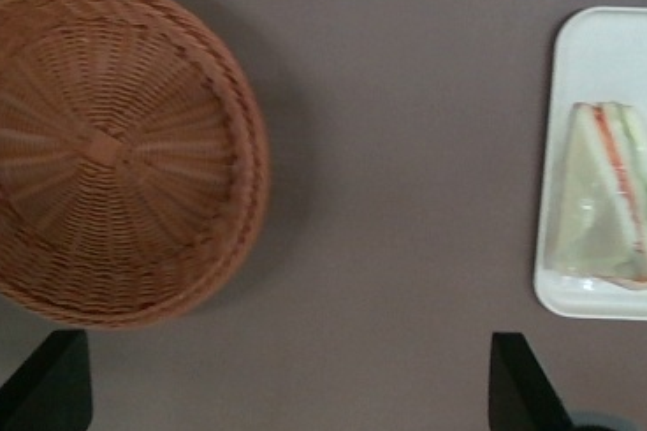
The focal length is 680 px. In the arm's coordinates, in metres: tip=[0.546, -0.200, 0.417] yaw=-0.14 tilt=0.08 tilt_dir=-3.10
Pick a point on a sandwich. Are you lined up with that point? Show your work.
Sandwich: pixel (617, 201)
Spot straight below the gripper: (368, 96)
Offset right in the image ~ 0.189 m
Offset up in the image ~ -0.069 m
Image right, in the arm's axes = (cos(yaw), sin(yaw)) = (cos(-0.14), sin(-0.14)) = (0.990, -0.140)
Image up, in the arm's axes = (-sin(yaw), cos(yaw)) = (0.140, 0.990)
Move = offset right * image right + offset up * image up = 0.189 * (0.990, -0.140) + (-0.069) * (0.140, 0.990) = (0.177, -0.095) m
New position = tip + move = (0.546, -0.200) + (0.177, -0.095) = (0.723, -0.295) m
Length of the move = sqrt(0.177**2 + (-0.095)**2) = 0.201 m
Lined up (within 0.02 m)? 0.201 >= 0.02, so no
